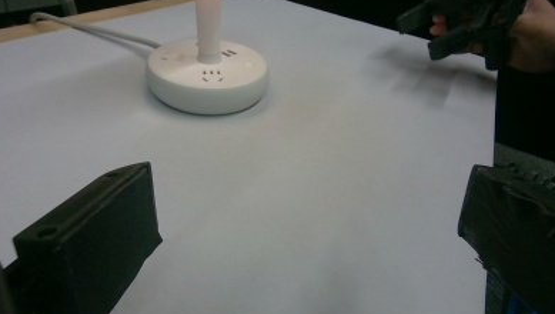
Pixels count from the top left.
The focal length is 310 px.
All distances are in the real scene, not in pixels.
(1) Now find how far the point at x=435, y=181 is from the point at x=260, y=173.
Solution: 14.3 centimetres
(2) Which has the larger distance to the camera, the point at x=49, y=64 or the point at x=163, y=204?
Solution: the point at x=49, y=64
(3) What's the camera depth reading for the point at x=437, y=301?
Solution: 16.9 centimetres
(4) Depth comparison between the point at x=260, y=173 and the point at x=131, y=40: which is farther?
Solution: the point at x=131, y=40
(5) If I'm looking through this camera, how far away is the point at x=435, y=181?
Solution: 25.0 centimetres
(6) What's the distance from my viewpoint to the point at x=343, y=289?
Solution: 16.8 centimetres
